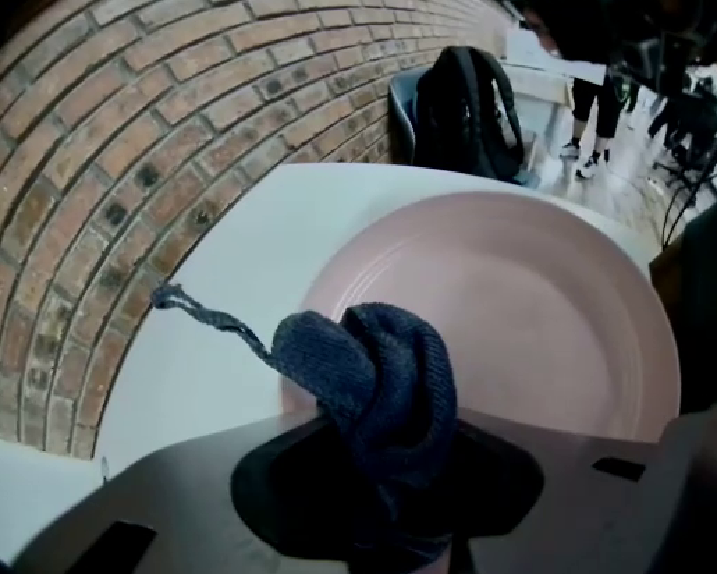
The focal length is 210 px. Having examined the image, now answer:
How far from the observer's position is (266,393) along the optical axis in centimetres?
15.7

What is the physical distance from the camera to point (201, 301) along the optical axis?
0.846 ft

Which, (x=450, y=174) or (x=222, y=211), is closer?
(x=450, y=174)

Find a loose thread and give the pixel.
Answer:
(208,316)

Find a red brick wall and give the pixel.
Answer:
(71, 159)

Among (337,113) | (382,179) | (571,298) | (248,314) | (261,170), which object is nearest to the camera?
(571,298)

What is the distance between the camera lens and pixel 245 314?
8.40 inches

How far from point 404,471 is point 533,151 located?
1911mm

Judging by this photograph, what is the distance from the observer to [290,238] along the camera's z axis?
0.255m

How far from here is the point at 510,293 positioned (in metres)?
0.136

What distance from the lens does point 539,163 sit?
3.794 ft

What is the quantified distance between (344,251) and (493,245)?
12.0 centimetres

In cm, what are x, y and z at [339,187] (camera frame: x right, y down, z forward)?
(-2.9, -13.9, 28.4)

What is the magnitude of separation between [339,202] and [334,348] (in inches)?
8.92

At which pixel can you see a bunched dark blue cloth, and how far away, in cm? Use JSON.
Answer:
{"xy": [383, 382], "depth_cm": 7.2}

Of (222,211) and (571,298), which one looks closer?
(571,298)

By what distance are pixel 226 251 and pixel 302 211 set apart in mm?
136

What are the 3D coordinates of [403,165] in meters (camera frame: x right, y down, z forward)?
(0.166, -0.483, 0.764)

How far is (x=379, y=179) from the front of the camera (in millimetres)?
264

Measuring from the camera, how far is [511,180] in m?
0.633

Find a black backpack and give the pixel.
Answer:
(467, 112)
